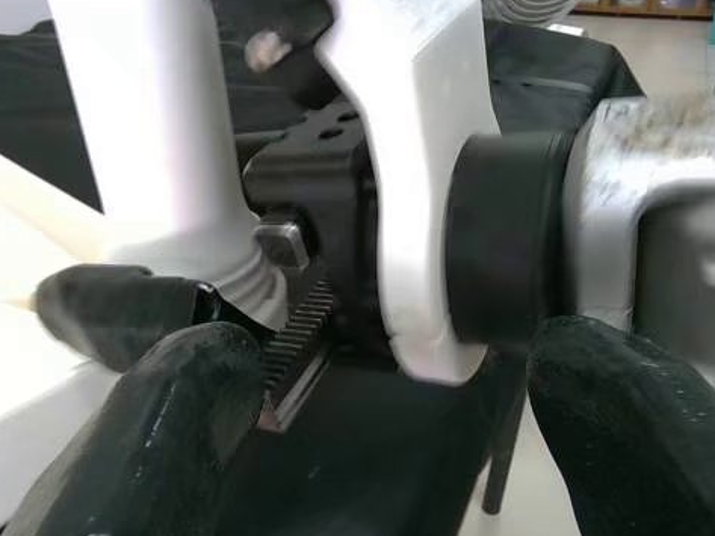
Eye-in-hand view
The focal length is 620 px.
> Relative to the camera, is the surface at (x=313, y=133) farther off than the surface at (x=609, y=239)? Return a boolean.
True
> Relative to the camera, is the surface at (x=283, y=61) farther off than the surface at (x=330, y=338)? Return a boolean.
False
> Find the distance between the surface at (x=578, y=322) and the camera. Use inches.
4 inches.
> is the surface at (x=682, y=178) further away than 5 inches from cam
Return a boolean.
False
